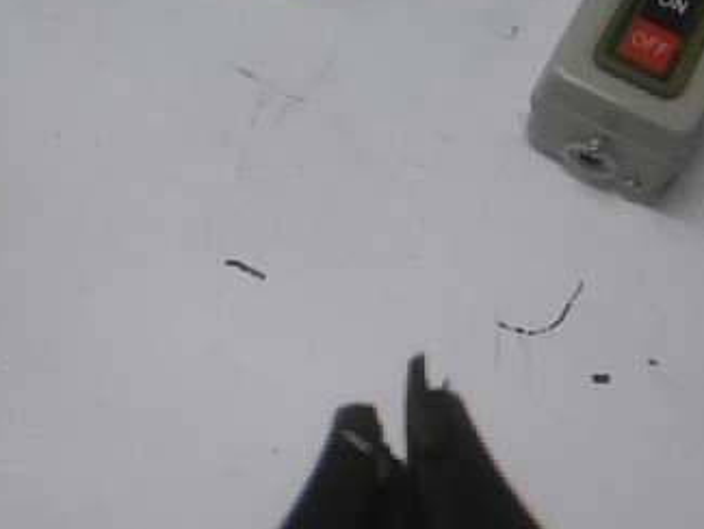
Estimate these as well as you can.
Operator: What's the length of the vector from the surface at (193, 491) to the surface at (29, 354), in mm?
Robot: 73
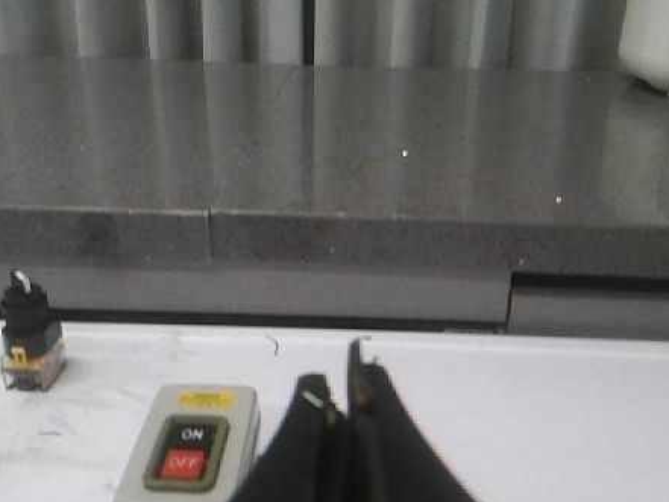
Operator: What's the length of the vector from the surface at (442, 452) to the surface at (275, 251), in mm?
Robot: 186
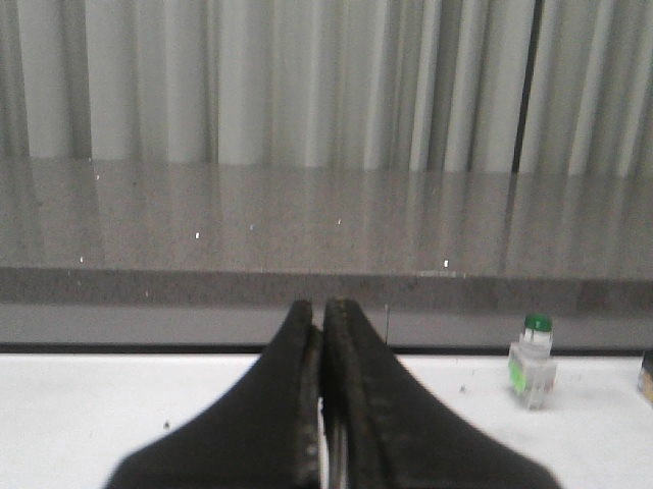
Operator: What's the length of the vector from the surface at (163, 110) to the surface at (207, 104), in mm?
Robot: 94
